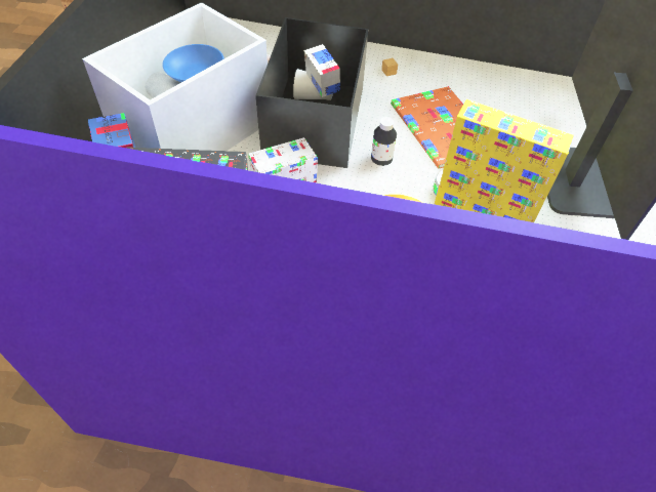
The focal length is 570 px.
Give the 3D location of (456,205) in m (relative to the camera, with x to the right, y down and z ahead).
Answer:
(0.264, -0.083, 1.145)

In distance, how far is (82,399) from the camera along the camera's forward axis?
1306 mm

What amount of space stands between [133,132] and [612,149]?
38.80 inches

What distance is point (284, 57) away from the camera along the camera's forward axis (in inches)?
54.87

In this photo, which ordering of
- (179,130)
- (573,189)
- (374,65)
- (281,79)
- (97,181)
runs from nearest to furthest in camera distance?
(97,181) → (179,130) → (573,189) → (281,79) → (374,65)

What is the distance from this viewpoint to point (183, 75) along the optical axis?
4.071 feet

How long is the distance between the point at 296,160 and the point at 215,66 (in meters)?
0.243

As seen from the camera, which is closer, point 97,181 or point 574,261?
point 574,261

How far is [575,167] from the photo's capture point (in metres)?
1.242

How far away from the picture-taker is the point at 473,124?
0.984 m

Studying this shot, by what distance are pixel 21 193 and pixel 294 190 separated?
1.162 feet

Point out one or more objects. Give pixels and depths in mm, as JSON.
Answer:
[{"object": "bottle", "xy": [383, 142], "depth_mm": 1248}, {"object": "monitor", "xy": [632, 115], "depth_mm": 1051}, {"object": "box", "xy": [322, 71], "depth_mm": 1288}]

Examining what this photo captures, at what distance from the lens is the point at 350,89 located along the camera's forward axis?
4.804ft

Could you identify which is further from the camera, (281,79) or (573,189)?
(281,79)

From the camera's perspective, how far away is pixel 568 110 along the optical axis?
1453 millimetres

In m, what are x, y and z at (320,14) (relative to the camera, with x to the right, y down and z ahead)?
(-0.020, -0.644, 1.584)

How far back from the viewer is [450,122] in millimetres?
1385

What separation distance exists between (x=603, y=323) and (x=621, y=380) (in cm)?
15.5
